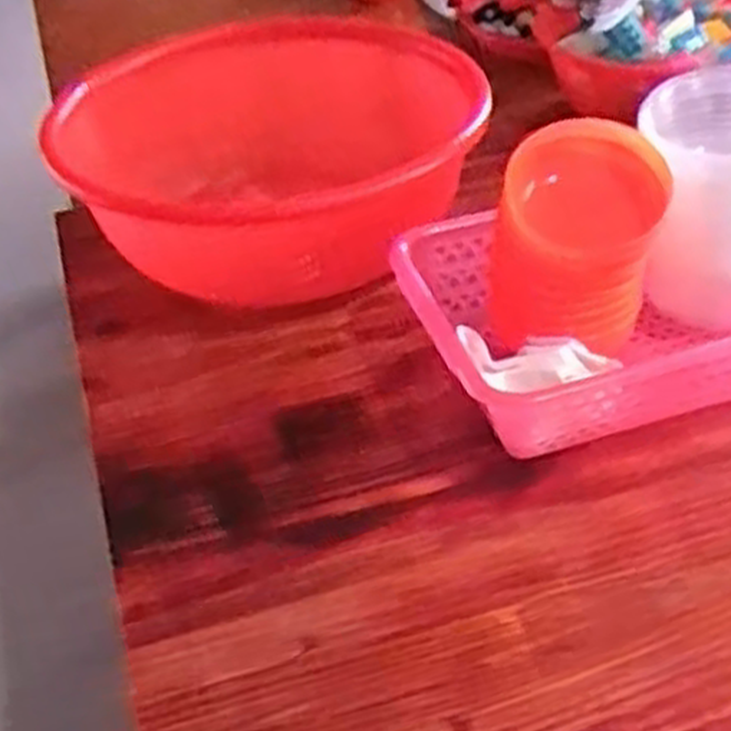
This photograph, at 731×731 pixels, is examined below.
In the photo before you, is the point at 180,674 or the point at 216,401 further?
the point at 216,401

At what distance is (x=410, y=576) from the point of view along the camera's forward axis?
2.000ft

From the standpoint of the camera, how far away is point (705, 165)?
0.684m

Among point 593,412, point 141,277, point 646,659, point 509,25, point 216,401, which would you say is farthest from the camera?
point 509,25

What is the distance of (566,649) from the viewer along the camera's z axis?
553 millimetres

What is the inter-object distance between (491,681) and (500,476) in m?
0.160

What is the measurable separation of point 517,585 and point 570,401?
0.381ft

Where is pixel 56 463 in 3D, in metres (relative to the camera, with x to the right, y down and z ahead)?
(-0.514, 0.165, 1.767)

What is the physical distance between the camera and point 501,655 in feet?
1.818

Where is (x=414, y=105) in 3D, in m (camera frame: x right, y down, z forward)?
(0.046, -0.241, 0.986)

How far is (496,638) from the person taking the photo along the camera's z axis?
1.849 feet

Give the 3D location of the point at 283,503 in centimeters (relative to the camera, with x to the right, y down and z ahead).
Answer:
(-5.3, 9.0, 68.1)

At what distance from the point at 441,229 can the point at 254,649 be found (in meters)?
0.345

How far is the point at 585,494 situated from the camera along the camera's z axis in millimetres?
645

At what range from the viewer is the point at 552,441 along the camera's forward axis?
2.144ft

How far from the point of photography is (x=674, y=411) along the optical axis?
0.677m

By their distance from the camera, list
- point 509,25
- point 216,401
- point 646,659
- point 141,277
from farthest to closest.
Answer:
point 509,25
point 141,277
point 216,401
point 646,659

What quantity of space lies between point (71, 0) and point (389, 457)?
1.245 meters

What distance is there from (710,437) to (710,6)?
581mm

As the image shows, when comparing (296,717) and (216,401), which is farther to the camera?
(216,401)

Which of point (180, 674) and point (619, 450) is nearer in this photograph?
point (180, 674)

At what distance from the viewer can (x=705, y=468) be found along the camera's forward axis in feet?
2.123

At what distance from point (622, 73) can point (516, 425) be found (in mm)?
492
